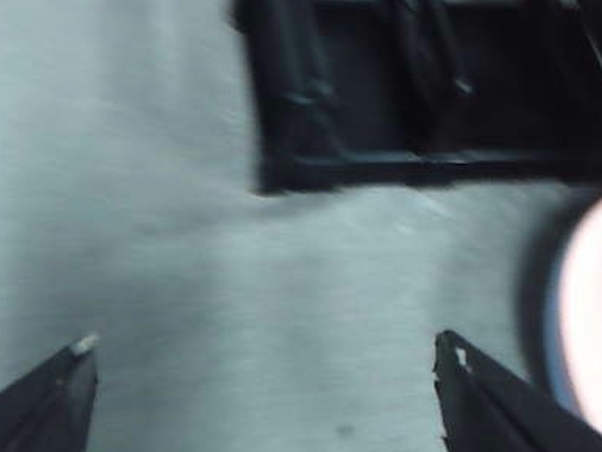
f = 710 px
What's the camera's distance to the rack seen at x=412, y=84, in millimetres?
372
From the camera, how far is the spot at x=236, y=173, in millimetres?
347
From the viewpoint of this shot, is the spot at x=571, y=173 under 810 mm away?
yes
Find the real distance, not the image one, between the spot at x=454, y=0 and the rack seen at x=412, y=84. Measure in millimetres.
79
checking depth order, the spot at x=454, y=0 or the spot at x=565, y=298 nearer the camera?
spot at x=565, y=298
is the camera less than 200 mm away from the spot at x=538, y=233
no
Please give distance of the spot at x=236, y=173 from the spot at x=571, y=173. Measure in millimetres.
181
